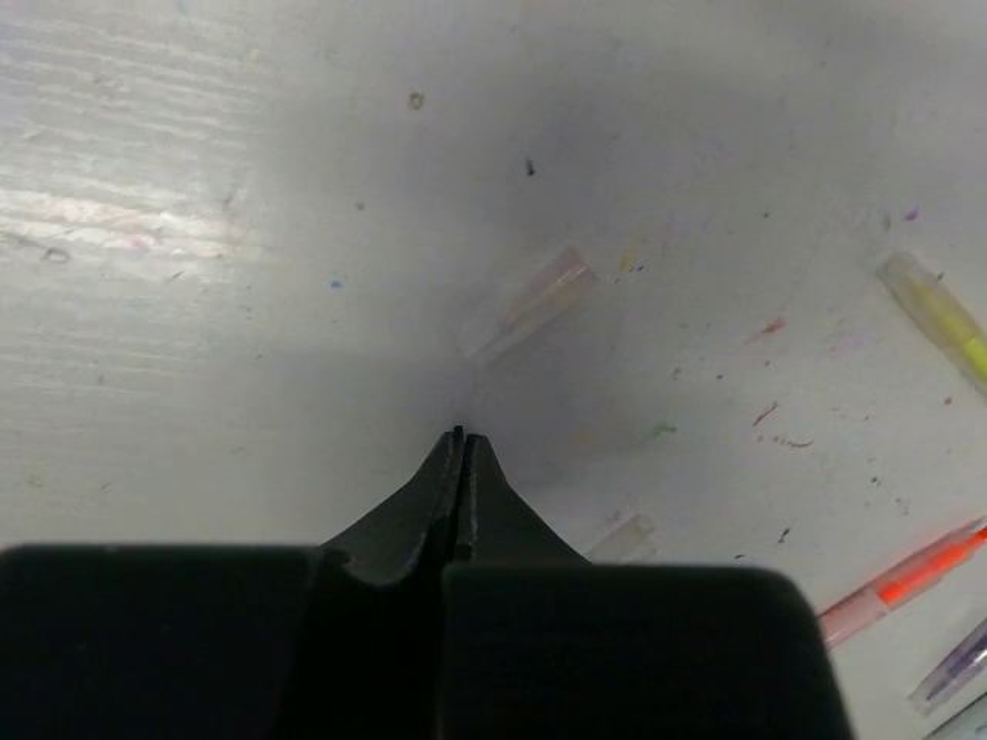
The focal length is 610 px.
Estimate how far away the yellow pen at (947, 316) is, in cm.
15.2
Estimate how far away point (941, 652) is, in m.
0.25
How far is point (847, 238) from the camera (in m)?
0.15
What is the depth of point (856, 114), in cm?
13.3
